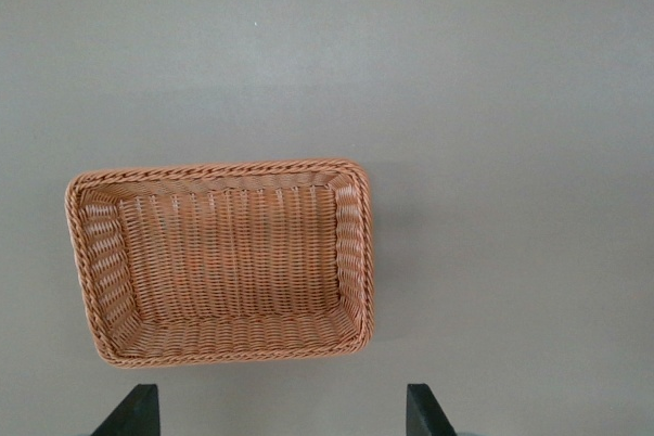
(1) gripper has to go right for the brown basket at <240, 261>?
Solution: no
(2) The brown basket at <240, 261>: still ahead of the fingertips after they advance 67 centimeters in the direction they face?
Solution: no
